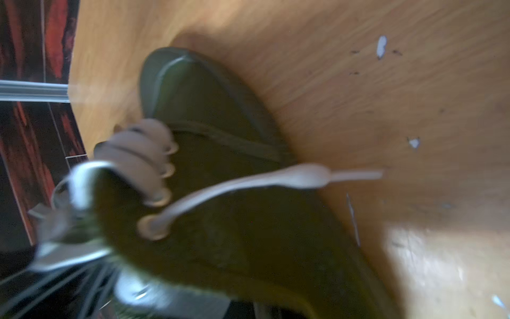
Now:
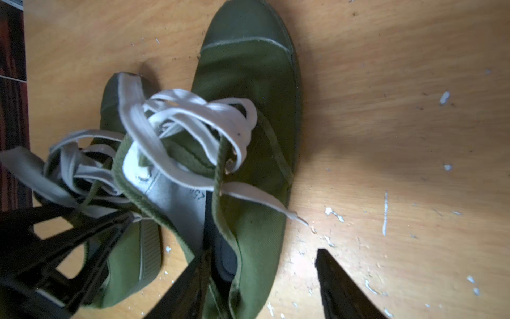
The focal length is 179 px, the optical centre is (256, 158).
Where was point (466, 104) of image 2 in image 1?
[414, 43]
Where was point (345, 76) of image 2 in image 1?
[264, 67]
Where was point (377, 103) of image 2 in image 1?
[305, 85]
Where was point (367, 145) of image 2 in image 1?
[309, 139]
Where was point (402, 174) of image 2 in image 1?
[359, 165]
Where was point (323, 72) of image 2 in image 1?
[245, 71]
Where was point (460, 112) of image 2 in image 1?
[410, 58]
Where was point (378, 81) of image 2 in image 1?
[298, 58]
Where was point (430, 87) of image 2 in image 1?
[359, 39]
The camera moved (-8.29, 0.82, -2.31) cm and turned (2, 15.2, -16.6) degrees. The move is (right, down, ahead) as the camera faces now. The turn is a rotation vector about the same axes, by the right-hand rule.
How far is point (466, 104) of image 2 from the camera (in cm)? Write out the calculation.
Same point in image 1: (414, 43)
Lens distortion: small, but non-square pixels can throw off triangulation
Estimated depth ≈ 11.7 cm
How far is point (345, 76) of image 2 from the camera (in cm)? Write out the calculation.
Same point in image 1: (264, 67)
Lens distortion: small, but non-square pixels can throw off triangulation
Estimated depth ≈ 14.6 cm
